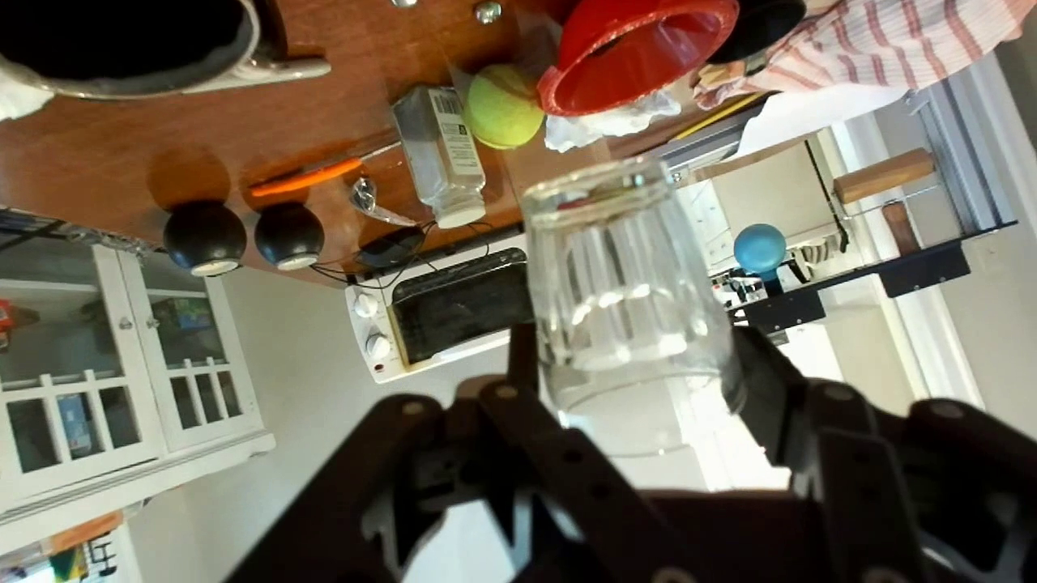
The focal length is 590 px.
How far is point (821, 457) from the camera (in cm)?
9.5
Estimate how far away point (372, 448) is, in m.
0.103
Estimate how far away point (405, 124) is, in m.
0.467
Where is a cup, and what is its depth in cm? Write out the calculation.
Location: (638, 363)
Edges: (538, 339), (710, 282)
Apparent size = sqrt((710 - 538)^2 + (339 - 282)^2) = 181 px
Real size: about 4.4 cm
Depth = focal length * real size / apparent size = 590 * 4.4 / 181 = 14.3 cm
